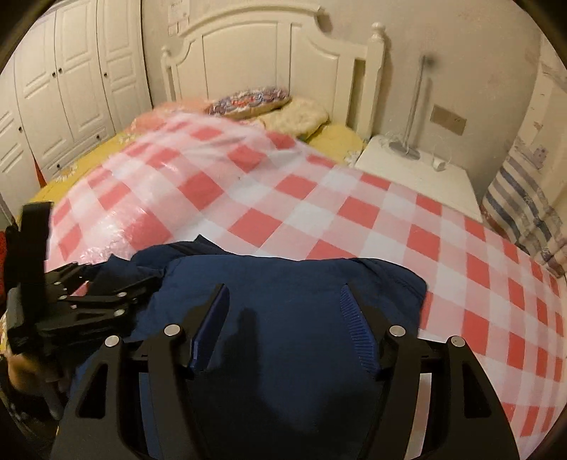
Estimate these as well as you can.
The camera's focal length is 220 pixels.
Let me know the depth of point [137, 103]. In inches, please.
about 52.7 in
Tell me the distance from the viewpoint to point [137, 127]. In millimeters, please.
about 1020 mm
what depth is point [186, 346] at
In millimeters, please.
about 67 mm
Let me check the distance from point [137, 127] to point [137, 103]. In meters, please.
about 0.693 m
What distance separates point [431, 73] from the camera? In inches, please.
about 22.0 in
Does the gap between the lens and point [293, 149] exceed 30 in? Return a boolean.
false
